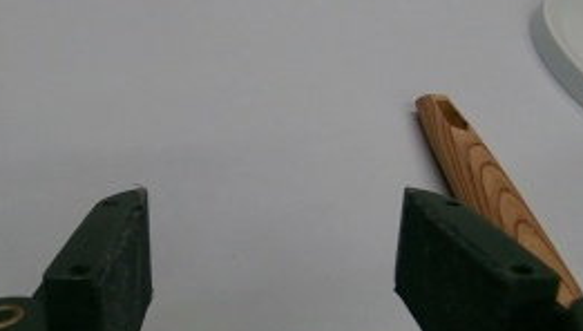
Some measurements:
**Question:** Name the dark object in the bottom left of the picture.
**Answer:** A gripper finger

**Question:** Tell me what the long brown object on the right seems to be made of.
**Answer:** It seems to be made of wood.

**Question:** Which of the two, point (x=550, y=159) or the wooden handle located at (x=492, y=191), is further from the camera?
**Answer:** I'd go with point (x=550, y=159).

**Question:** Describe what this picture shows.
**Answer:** Two dark gripper fingers are over a plain pale surface, with a brown wooden handle on the right and part of a white rounded object in the top right corner.

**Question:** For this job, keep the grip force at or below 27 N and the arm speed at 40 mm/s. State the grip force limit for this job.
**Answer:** The grip force limit is 27 N.

